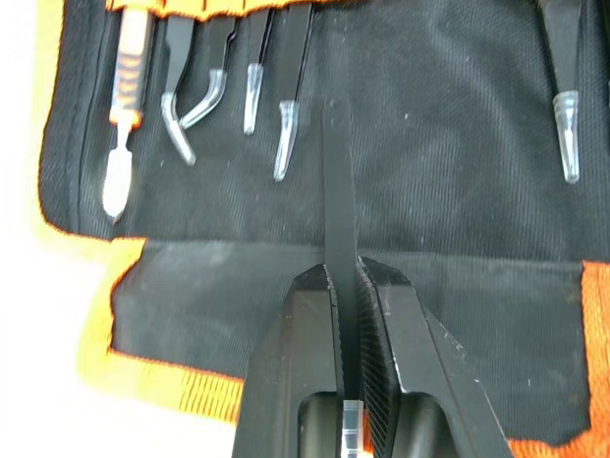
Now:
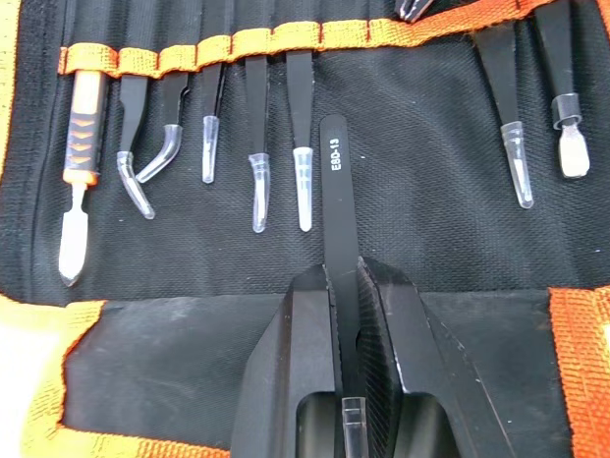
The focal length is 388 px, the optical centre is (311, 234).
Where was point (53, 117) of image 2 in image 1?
[100, 54]
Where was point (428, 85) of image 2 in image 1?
[483, 44]
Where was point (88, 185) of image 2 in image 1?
[133, 125]
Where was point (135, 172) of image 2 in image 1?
[178, 116]
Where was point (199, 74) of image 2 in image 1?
[247, 19]
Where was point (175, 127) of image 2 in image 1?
[220, 73]
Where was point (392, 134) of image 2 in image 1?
[440, 94]
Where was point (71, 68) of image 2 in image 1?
[118, 4]
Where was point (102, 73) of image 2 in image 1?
[149, 11]
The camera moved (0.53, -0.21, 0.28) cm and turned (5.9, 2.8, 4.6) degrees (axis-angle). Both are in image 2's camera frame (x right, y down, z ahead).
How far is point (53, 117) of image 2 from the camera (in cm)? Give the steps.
Match in image 1: (100, 54)
Lens distortion: small
With the camera's turn undone = (100, 54) rotated by (-5.9, -2.8, -4.6) degrees = (72, 114)
Parallax in x = 72 - 53 = 19 px
Pixels from centre = 72 - 311 = -239 px
Depth = (focal length × move right - pixels from centre × move ahead) / parallax = (388 × 0.53 - (-239) × 0.28) / 19 = (205.64 - (-66.92)) / 19 = 272.56 / 19 = 14.3 cm
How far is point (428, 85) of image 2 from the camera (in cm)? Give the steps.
Match in image 1: (483, 44)
Lens distortion: small
With the camera's turn undone = (483, 44) rotated by (-5.9, -2.8, -4.6) degrees = (441, 83)
Parallax in x = 441 - 428 = 13 px
Pixels from centre = 441 - 311 = 130 px
Depth = (focal length × move right - pixels from centre × move ahead) / parallax = (388 × 0.53 - 130 × 0.28) / 13 = (205.64 - 36.4) / 13 = 169.24 / 13 = 13.0 cm
